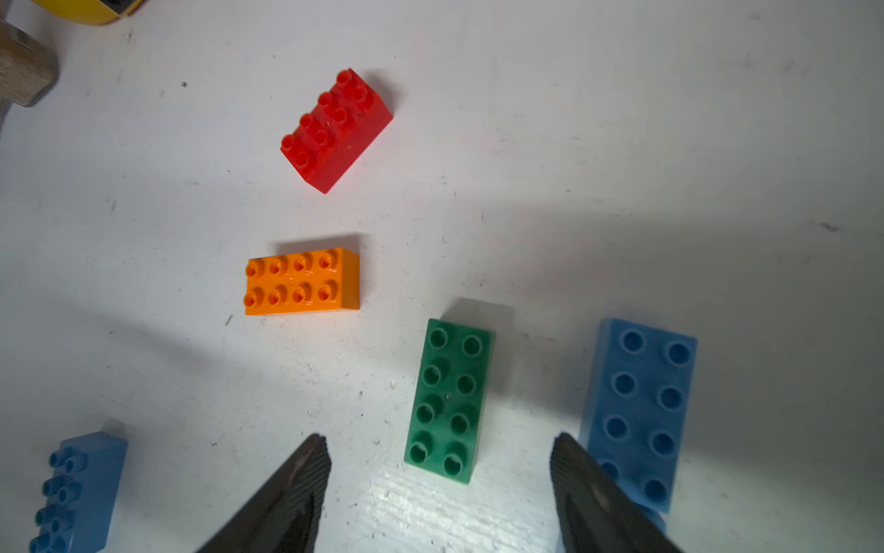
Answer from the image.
1. If the photo were cut vertically halfway between the blue brick seen at x=640, y=411 and the dark green brick seen at x=449, y=400, would the dark green brick seen at x=449, y=400 be on the left or right piece?
Left
2. To approach the blue brick seen at x=640, y=411 from the side facing the dark green brick seen at x=449, y=400, do I come in from the left or right, in the camera view?
Left
